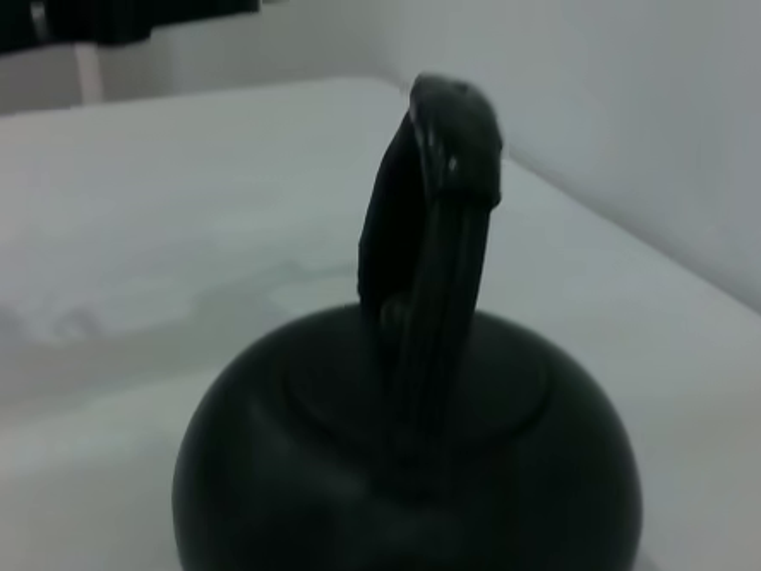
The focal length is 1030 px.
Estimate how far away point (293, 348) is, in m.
0.289
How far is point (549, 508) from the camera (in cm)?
25.6
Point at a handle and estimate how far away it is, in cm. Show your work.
Position in the image: (437, 184)
Endpoints: (390, 396), (461, 82)
Apparent span = √((461 - 390)² + (396 - 82)²) = 322 px
Real span ≈ 7.7 cm
Distance = focal length · real span / apparent span = 1030 · 7.7 / 322 = 24.6 cm
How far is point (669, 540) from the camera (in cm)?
35.5
